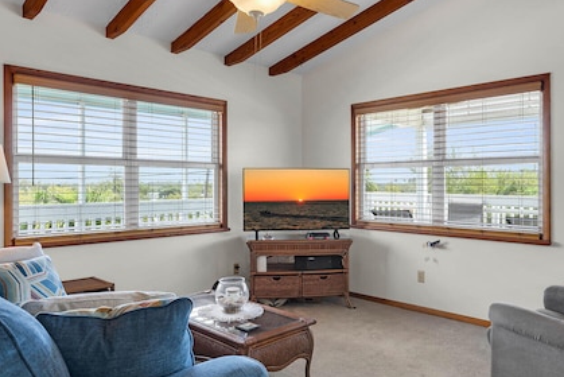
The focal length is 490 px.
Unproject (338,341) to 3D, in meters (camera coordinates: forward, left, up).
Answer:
(3.70, -0.43, -1.16)

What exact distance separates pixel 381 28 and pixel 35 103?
313 cm

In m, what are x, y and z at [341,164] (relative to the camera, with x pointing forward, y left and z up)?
(5.19, -0.64, 0.25)

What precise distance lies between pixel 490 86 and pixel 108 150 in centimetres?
329

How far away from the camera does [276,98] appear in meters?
5.37

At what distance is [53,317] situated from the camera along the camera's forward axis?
129 cm

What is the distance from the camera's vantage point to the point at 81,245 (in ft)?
13.0

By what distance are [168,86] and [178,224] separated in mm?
1289

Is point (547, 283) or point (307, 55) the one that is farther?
point (307, 55)

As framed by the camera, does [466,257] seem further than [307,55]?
No

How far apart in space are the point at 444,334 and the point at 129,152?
307 cm

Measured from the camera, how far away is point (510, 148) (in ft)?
13.1

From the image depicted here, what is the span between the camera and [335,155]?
5254 mm

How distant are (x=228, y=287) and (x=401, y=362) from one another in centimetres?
138

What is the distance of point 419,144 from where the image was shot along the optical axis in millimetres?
4613

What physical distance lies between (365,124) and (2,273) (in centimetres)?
358

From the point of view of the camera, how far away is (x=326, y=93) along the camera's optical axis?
17.4ft

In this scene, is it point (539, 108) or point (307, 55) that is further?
point (307, 55)

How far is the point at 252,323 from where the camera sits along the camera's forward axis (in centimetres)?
267

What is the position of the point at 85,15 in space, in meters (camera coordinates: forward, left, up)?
(3.89, 1.55, 1.37)

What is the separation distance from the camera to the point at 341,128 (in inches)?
204
